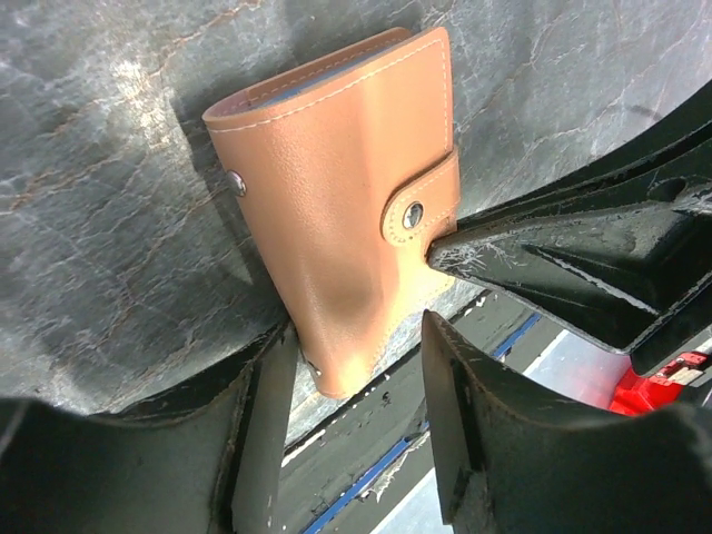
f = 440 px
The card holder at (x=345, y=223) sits 12.4 cm from the camera.
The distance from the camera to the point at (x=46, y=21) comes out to 7.9 cm.
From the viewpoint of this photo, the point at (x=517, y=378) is 9.2 cm away.
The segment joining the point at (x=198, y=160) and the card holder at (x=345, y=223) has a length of 4.2 cm.
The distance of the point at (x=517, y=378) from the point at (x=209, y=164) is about 8.9 cm.
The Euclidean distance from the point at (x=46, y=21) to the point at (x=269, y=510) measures 11.4 cm.
